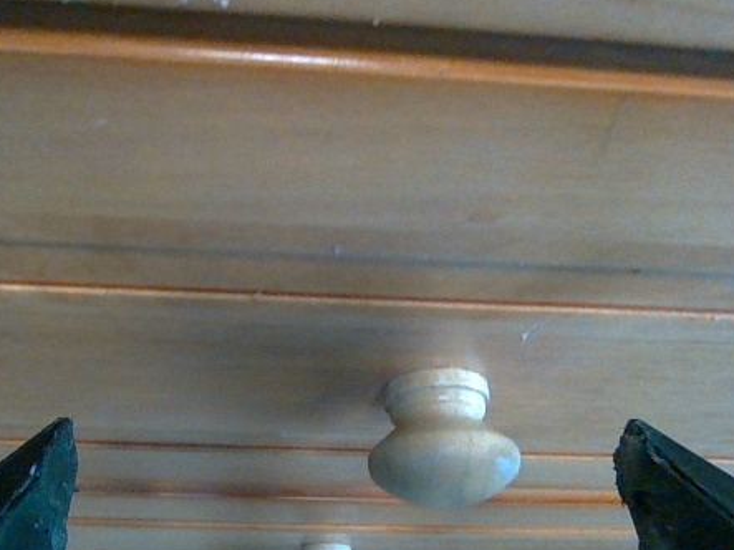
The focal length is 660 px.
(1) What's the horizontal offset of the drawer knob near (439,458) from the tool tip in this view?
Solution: 17mm right
